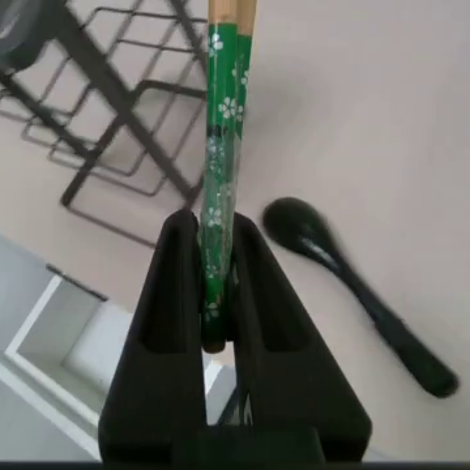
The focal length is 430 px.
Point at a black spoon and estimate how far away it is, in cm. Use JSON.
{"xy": [299, 230], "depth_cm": 29.4}
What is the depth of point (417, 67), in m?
0.348
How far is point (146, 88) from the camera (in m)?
0.422
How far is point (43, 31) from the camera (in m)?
0.179
